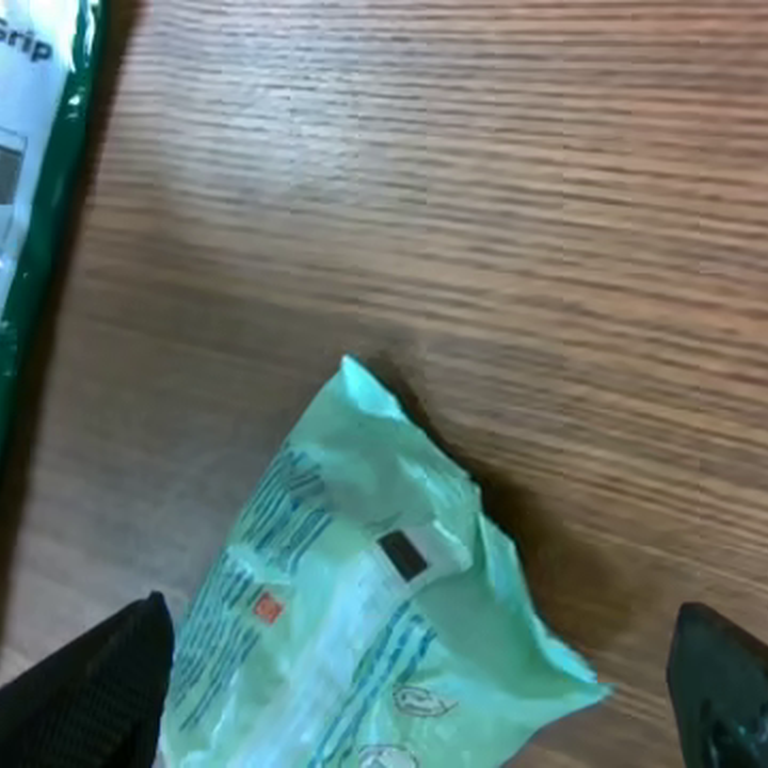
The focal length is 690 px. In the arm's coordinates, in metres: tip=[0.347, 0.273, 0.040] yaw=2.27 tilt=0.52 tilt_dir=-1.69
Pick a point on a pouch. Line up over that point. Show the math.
Pouch: at (365, 619)
Where the gripper would land: (488, 564)
Offset right in the image ≈ -0.019 m
Offset up in the image ≈ -0.009 m
Image right, in the arm's axes = (cos(yaw), sin(yaw)) = (cos(2.27), sin(2.27)) = (-0.644, 0.765)
Image up, in the arm's axes = (-sin(yaw), cos(yaw)) = (-0.765, -0.644)
Move = offset right · image right + offset up · image up = -0.019 · (-0.644, 0.765) + (-0.009) · (-0.765, -0.644) = (0.019, -0.009) m
Target = tip + move = (0.347, 0.273) + (0.019, -0.009) = (0.366, 0.264) m
Length of the move = √(0.019² + (-0.009)²) = 0.021 m
Lined up already (within 0.02 m)? 0.021 ≥ 0.02, so no
